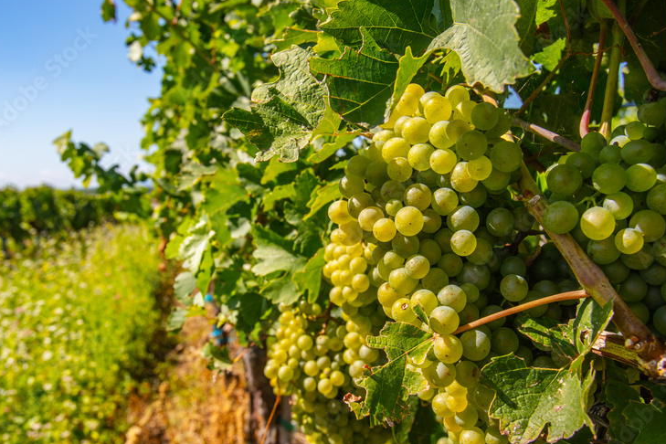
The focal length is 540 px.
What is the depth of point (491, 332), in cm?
23.6
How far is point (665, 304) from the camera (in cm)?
20.7
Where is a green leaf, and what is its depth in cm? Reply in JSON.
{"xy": [388, 9], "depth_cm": 24.9}
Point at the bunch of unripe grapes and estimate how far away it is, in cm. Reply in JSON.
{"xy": [441, 254], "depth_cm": 25.1}
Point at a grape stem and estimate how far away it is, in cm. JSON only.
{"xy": [615, 58], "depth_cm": 24.2}
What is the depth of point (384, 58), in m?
0.25
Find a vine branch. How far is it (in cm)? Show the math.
Location: (547, 134)
Opposite edges: (512, 119), (580, 149)
Size in pixels = sqrt((580 - 512)**2 + (149 - 119)**2) = 74 px
Real size ~ 3.3 cm
Depth = focal length * real size / size in pixels = 540 * 3.3 / 74 = 24.1 cm
